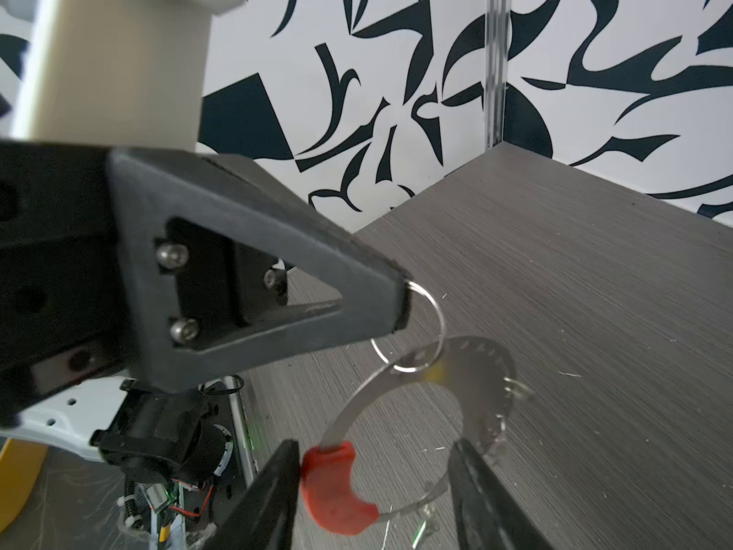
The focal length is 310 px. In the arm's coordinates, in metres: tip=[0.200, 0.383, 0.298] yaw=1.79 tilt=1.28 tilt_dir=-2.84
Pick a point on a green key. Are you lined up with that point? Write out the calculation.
Green key: at (424, 528)
Where the gripper would land if lowered vertically: below the picture
Error right in the picture ≈ -0.021 m
Error up in the picture ≈ 0.023 m
Picture right, in the arm's axes = (cos(yaw), sin(yaw)) = (cos(1.79), sin(1.79)) = (-0.217, 0.976)
Picture up, in the arm's axes = (-sin(yaw), cos(yaw)) = (-0.976, -0.217)
Move = error right · picture right + error up · picture up = -0.021 · (-0.217, 0.976) + 0.023 · (-0.976, -0.217) = (-0.018, -0.025) m
Target = tip + move = (0.200, 0.383) + (-0.018, -0.025) = (0.182, 0.358) m
Length of the move = √((-0.018)² + (-0.025)²) = 0.031 m
Lined up (within 0.02 m)? 0.031 ≥ 0.02, so no
